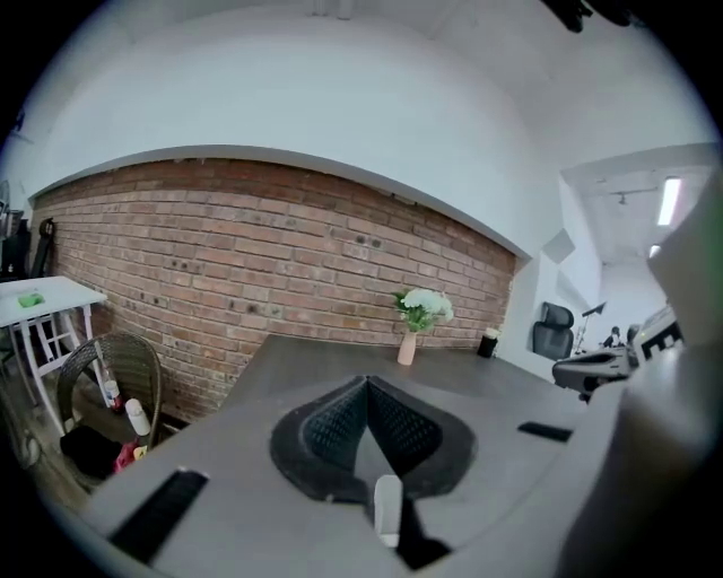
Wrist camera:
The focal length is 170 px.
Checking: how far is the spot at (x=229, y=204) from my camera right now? About 21.0 inches
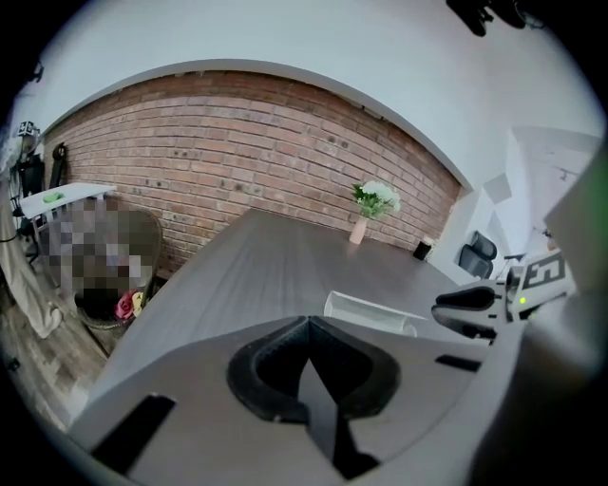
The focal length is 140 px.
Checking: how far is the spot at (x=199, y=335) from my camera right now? About 5.0 inches
